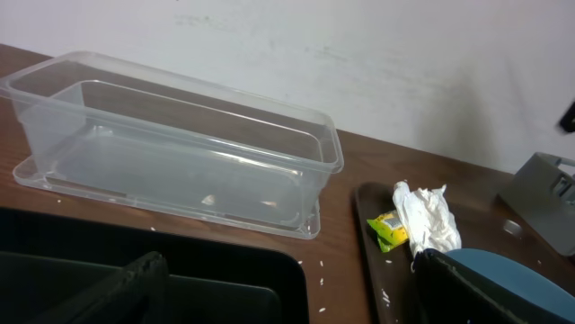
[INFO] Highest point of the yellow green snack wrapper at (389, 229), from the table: 3 centimeters
